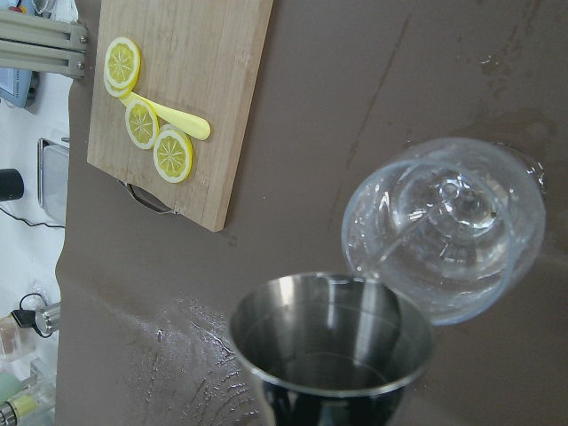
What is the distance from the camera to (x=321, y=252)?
1.325 feet

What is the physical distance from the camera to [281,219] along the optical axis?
0.423 metres

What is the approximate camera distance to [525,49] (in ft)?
0.935

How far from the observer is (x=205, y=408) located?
1.778 ft

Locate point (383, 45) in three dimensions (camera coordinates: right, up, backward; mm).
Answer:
(81, 139, -337)

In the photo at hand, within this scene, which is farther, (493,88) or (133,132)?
(133,132)

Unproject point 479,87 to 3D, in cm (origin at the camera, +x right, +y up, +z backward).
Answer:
(14.4, 9.5, -30.5)

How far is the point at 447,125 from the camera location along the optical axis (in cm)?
32.1

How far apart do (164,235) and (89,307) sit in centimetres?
23.5

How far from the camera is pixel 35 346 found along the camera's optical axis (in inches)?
40.68

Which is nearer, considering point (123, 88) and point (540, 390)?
point (540, 390)

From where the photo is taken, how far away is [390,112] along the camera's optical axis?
343 millimetres

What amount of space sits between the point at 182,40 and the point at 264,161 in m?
0.155

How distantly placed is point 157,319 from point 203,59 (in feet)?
1.136

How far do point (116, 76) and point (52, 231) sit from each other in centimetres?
53.6

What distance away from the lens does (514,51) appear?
0.289 m

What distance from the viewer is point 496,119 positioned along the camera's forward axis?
0.302 meters

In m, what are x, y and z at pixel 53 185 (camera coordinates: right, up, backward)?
(-0.436, 0.057, -0.779)

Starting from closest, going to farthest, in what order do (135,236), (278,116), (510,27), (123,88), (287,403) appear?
(287,403)
(510,27)
(278,116)
(123,88)
(135,236)

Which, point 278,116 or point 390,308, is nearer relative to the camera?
point 390,308

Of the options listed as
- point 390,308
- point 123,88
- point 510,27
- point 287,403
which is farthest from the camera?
point 123,88

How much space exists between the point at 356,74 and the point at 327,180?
0.096m
